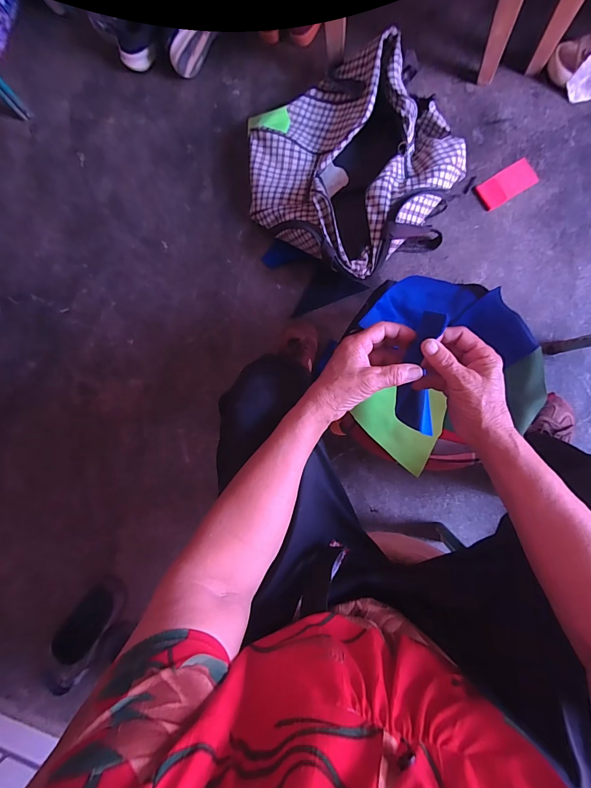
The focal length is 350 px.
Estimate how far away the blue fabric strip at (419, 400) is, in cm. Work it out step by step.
Opposite edges: (428, 311), (412, 428)
Actual span: about 13.3 cm
Span in pixels = sqrt((428 - 412)^2 + (428 - 311)^2) = 118 px
Distance = focal length * actual span / span in pixels = 350 * 13.3 / 118 = 39.4 cm
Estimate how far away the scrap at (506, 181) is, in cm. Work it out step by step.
Opposite edges: (480, 201), (532, 168)
Actual span: about 13.6 cm
Span in pixels = sqrt((532 - 480)^2 + (201 - 168)^2) = 62 px
Distance = focal length * actual span / span in pixels = 350 * 13.6 / 62 = 76.8 cm
